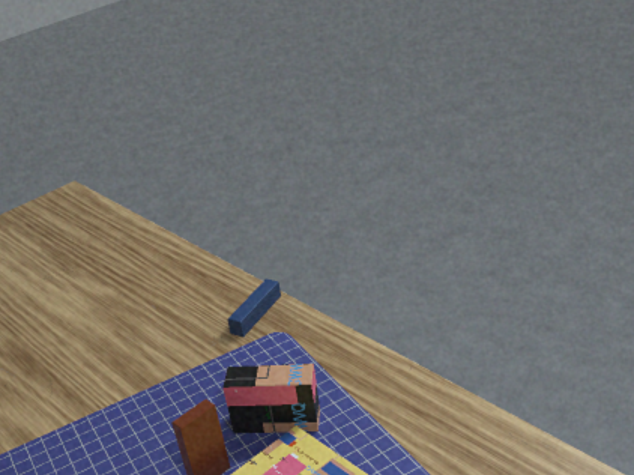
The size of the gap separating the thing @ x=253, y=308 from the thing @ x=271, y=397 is 10.1 cm.
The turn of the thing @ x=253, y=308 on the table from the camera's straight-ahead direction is 32 deg.
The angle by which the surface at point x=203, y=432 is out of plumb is 0 deg.
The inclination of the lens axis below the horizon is 31 deg.
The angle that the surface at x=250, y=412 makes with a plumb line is 0 deg.
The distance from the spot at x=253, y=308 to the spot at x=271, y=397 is 15.0 cm.
